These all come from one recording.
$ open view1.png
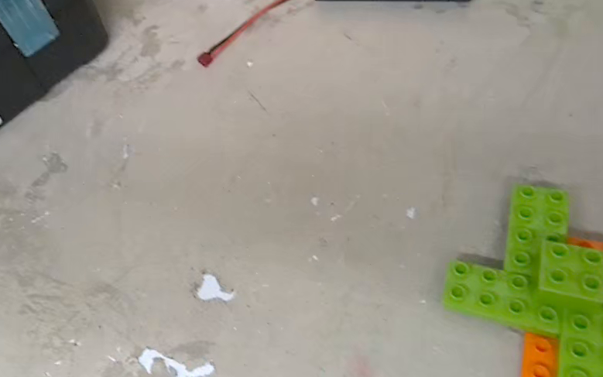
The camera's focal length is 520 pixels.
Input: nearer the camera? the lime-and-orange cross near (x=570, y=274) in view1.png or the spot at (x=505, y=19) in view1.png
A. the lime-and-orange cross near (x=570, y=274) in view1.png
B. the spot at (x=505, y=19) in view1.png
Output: A
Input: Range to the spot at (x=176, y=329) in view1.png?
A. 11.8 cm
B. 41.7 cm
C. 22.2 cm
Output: B
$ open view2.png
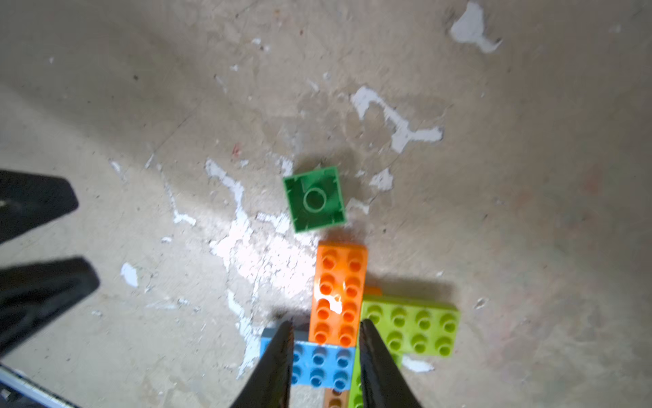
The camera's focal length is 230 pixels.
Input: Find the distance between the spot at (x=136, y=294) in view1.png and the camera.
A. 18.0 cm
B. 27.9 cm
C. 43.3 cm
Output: C
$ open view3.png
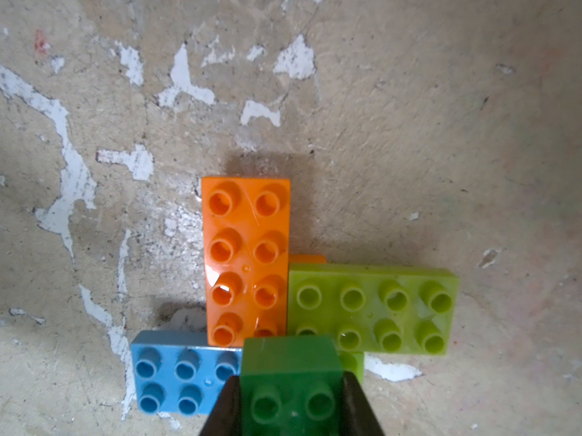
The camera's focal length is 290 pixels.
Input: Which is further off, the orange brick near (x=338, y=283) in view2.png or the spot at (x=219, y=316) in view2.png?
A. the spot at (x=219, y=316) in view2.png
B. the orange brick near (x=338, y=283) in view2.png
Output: A
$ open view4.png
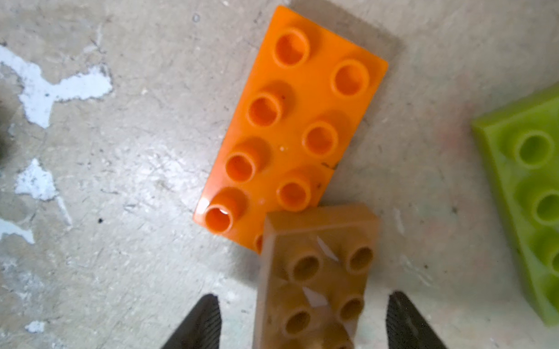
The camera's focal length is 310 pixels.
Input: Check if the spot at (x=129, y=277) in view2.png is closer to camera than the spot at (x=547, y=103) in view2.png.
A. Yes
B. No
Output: B
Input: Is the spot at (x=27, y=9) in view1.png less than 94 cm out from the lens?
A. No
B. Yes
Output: B
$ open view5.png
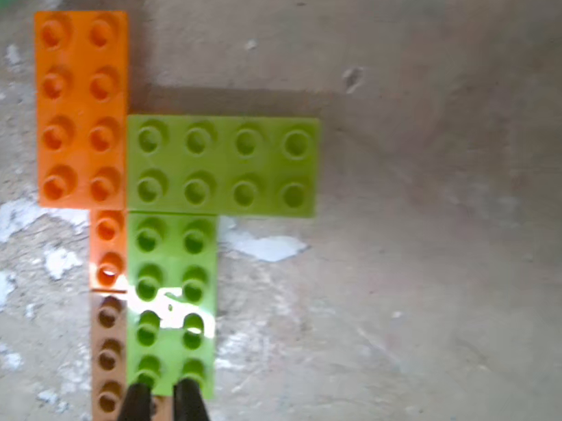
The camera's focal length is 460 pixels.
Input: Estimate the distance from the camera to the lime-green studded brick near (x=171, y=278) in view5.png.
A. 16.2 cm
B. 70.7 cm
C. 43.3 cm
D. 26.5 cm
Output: A
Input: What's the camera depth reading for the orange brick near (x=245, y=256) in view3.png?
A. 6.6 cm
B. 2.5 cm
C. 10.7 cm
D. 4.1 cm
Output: C
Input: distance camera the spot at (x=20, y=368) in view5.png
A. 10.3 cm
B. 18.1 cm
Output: B
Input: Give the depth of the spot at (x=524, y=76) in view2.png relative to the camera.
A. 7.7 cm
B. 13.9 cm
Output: B
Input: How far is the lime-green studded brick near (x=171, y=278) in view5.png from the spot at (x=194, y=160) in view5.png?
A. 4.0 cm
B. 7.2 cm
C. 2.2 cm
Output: A
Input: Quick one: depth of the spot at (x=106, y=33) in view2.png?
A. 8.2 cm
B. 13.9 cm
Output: B
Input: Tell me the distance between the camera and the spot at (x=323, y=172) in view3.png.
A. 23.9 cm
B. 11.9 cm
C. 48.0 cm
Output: B
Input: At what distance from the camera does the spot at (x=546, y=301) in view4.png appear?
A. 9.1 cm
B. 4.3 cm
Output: A
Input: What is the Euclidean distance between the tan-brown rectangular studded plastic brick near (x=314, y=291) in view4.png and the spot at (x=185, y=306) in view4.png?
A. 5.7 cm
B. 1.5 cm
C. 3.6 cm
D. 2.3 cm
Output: A
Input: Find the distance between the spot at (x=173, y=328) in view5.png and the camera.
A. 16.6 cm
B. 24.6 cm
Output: A
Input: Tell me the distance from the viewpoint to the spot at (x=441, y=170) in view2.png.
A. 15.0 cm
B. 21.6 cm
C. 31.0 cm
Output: A
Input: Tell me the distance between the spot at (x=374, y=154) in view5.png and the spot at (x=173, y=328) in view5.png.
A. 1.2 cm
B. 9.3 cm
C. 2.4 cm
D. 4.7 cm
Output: B
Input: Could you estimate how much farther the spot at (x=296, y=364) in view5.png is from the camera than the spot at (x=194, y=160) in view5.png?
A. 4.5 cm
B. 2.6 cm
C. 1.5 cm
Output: A
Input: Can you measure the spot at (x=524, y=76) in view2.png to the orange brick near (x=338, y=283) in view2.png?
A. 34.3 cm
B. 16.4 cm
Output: B
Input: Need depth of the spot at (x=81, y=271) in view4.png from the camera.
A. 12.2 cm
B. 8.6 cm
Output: A
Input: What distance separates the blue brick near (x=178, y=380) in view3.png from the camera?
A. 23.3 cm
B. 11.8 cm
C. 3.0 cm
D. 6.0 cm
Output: B
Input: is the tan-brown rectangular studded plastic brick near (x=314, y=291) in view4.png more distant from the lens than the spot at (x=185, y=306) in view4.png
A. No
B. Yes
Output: A
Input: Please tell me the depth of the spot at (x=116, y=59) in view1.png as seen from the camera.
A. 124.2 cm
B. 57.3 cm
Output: B
